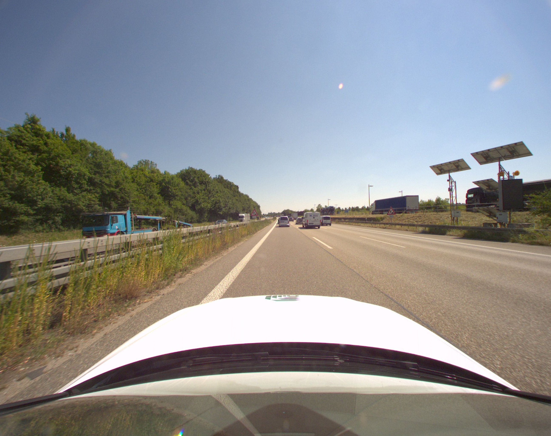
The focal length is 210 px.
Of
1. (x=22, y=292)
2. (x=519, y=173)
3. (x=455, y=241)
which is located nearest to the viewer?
(x=22, y=292)

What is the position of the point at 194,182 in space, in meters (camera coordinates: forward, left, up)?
(68.02, 27.96, 11.27)

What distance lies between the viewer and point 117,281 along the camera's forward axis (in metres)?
4.31

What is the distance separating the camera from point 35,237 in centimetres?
2211

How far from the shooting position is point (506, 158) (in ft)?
49.0

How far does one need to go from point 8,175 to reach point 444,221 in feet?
148

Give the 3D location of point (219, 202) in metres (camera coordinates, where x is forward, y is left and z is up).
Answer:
(78.64, 22.75, 5.46)

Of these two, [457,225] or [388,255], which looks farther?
[457,225]

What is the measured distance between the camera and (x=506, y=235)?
12.2m

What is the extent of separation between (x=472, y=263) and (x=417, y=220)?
23192mm

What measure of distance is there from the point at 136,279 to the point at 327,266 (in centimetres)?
495

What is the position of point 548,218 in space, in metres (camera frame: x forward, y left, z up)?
(15.17, -19.83, -0.12)

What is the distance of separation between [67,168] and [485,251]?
41.5 metres

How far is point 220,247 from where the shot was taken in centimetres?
1030

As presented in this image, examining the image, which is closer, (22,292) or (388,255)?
(22,292)

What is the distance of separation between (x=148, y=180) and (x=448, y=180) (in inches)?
2087

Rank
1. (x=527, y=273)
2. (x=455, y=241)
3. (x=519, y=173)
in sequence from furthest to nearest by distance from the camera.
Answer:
(x=519, y=173) → (x=455, y=241) → (x=527, y=273)

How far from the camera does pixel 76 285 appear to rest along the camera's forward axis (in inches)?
127

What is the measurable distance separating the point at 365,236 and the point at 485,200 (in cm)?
2174

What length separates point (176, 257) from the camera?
5.82 metres

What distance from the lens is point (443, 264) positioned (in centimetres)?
661

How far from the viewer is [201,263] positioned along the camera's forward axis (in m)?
7.12
